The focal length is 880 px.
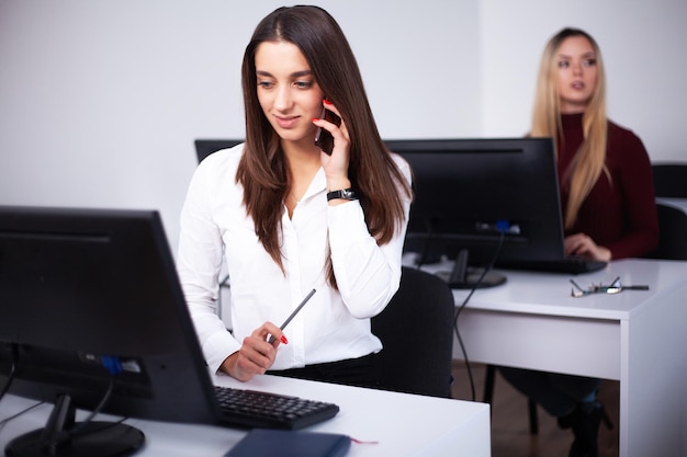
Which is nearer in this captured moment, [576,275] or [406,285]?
[406,285]

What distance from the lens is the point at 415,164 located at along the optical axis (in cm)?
243

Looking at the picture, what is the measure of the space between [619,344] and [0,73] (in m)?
1.79

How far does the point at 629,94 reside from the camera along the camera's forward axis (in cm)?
467

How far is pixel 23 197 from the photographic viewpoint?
8.09 feet

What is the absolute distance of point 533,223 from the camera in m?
2.36

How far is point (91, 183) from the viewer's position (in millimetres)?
2658

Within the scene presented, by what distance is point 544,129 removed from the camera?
10.5ft

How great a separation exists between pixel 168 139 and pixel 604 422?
184 cm

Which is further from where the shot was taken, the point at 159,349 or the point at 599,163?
the point at 599,163

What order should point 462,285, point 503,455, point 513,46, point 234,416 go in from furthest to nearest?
point 513,46 > point 503,455 > point 462,285 > point 234,416

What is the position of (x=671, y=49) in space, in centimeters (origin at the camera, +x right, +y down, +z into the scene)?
(169, -92, 454)

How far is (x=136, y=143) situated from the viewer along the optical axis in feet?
9.22

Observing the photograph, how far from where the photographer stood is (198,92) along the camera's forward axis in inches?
119

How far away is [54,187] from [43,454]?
145cm

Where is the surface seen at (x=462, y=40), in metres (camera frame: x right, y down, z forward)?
(0.64, -1.02, 4.77)

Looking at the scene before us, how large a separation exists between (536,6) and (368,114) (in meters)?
3.42

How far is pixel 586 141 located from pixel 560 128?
0.15 metres

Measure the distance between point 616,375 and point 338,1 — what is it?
82.7 inches

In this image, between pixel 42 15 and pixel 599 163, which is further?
pixel 599 163

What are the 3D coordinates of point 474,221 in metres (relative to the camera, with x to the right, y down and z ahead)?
(0.37, -0.02, 2.48)

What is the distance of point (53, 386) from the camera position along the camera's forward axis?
4.25 feet

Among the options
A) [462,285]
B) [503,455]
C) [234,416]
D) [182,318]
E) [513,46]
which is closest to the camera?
[182,318]
